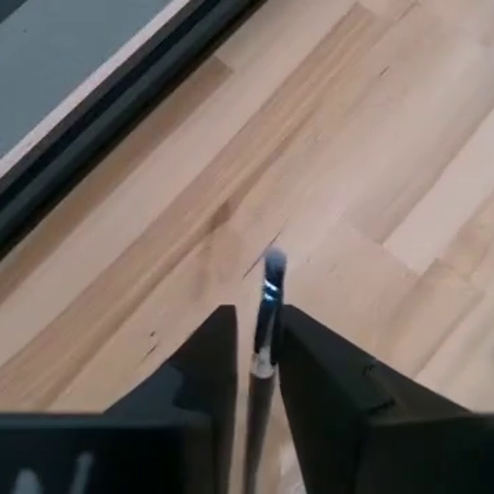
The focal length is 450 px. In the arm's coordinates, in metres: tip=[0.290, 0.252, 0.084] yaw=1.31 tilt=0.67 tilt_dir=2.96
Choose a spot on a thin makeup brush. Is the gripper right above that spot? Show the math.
Thin makeup brush: pixel (257, 416)
Going straight down, the gripper lands at: (256, 359)
Error right in the picture ≈ 0.000 m
Error up in the picture ≈ -0.025 m
Picture right, in the arm's axes = (cos(yaw), sin(yaw)) = (cos(1.31), sin(1.31)) = (0.258, 0.966)
Picture up, in the arm's axes = (-sin(yaw), cos(yaw)) = (-0.966, 0.258)
Move = error right × picture right + error up × picture up = 0.000 × (0.258, 0.966) + (-0.025) × (-0.966, 0.258) = (0.024, -0.006) m
Target = tip + move = (0.290, 0.252) + (0.024, -0.006) = (0.314, 0.246) m
Length of the move = √(0.024² + (-0.006)²) = 0.025 m
Lined up (within 0.02 m)? 0.025 ≥ 0.02, so no
